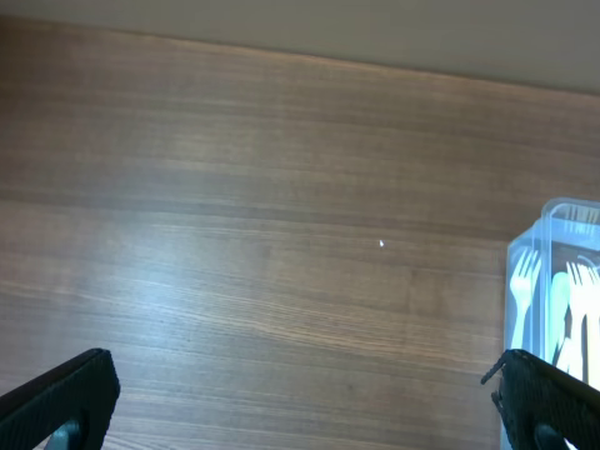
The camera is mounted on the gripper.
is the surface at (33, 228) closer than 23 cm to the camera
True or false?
false
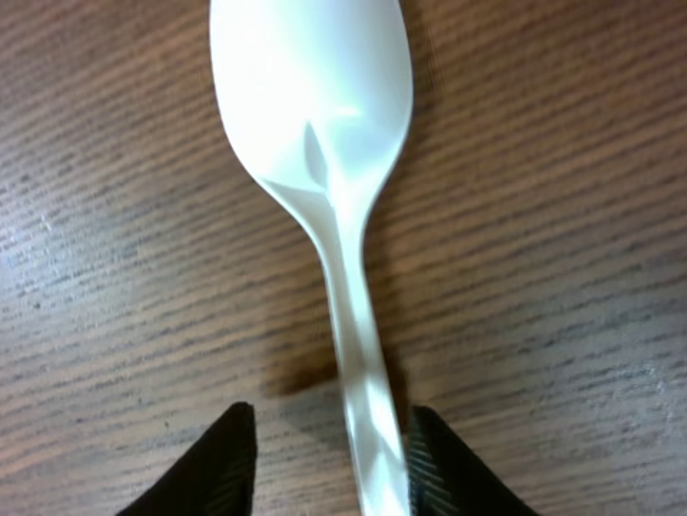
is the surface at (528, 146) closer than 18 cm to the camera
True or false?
true
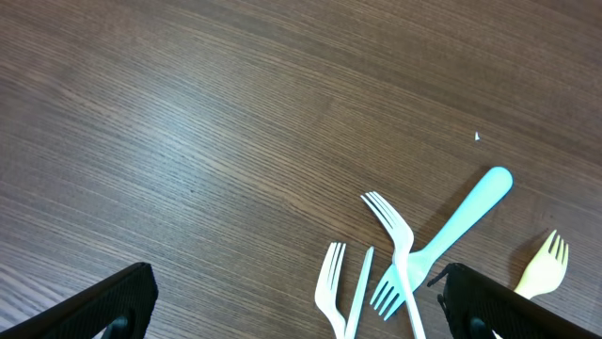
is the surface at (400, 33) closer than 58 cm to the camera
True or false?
true
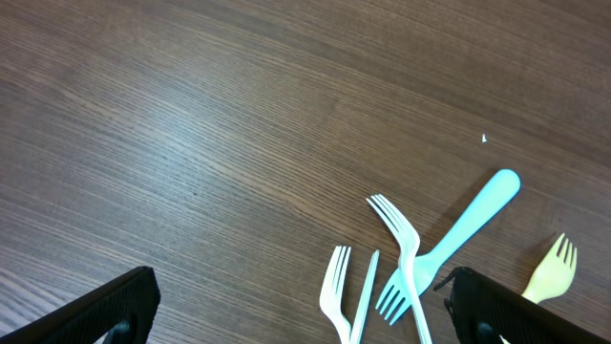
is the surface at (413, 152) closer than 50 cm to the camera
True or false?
true
